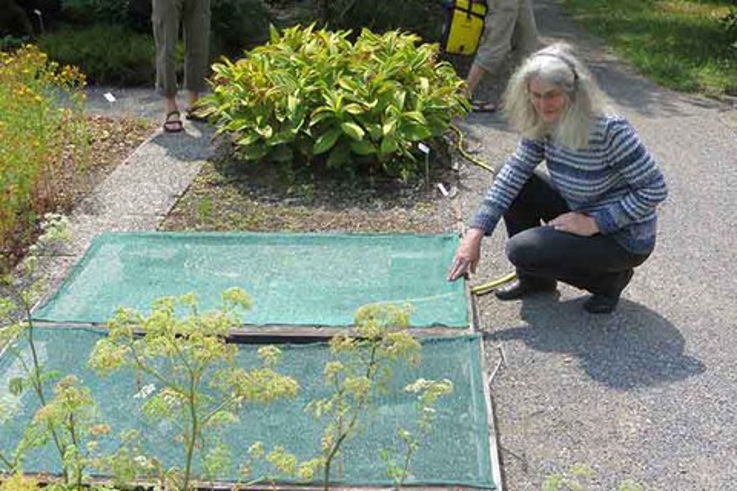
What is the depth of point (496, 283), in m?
4.180
